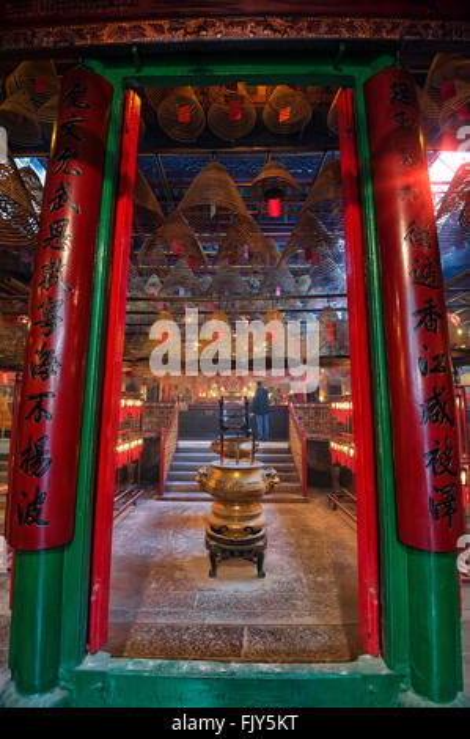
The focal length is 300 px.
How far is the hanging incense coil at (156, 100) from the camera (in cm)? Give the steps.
Opposite edges: (143, 91), (168, 91)
Real span ~ 25.9 cm
Span in pixels = 168 - 143 = 25 px
Depth = focal length * real span / span in pixels = 300 * 25.9 / 25 = 310.8 cm
